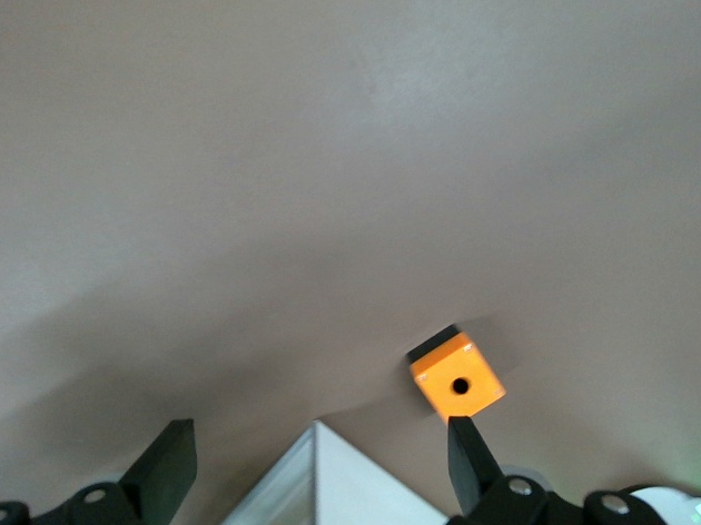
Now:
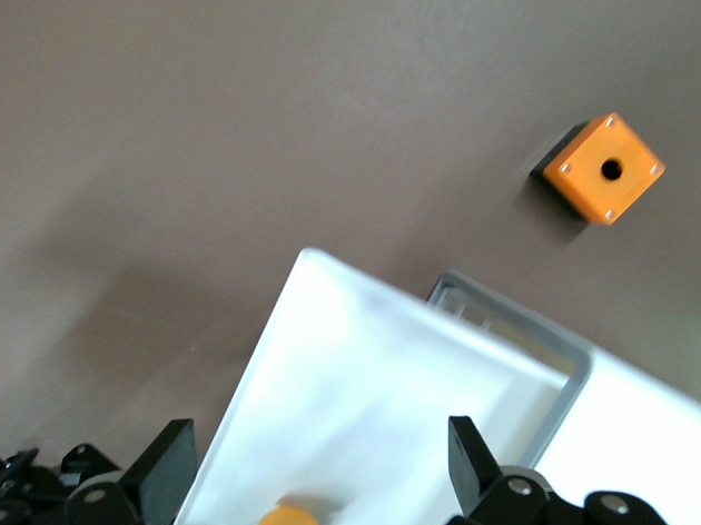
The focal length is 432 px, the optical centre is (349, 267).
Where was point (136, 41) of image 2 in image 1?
[70, 175]
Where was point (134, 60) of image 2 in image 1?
[66, 190]
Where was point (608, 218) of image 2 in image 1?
hidden
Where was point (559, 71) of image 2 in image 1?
[447, 277]
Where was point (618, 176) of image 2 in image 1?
[465, 391]
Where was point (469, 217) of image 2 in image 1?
[346, 380]
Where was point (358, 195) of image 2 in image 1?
[253, 344]
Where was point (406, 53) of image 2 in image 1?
[317, 236]
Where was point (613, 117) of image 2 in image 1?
[470, 345]
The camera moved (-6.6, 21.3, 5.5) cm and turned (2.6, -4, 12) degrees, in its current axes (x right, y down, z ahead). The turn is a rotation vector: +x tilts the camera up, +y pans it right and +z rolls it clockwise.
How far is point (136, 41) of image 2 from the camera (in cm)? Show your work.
Same point in image 1: (70, 175)
Lens distortion: small
Corrected for the turn = (70, 175) rotated by (-2.6, 4, -12) degrees = (102, 252)
Disparity in y = 252 - 41 = 211 px
Pixels from centre = 252 - 267 = -15 px
Depth = (focal length * move down - pixels from centre * move ahead) / disparity = (432 * 21.3 - (-15) * 5.5) / 211 = (9201.6 - (-82.5)) / 211 = 9284.1 / 211 = 44.0 cm
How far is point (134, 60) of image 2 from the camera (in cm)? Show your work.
Same point in image 1: (66, 190)
Lens distortion: small
Corrected for the turn = (66, 190) rotated by (-2.6, 4, -12) degrees = (101, 267)
Disparity in y = 267 - 60 = 207 px
Pixels from centre = 267 - 267 = 0 px
Depth = (focal length * move down - pixels from centre * move ahead) / disparity = (432 * 21.3 - 0 * 5.5) / 207 = (9201.6 - 0) / 207 = 9201.6 / 207 = 44.5 cm
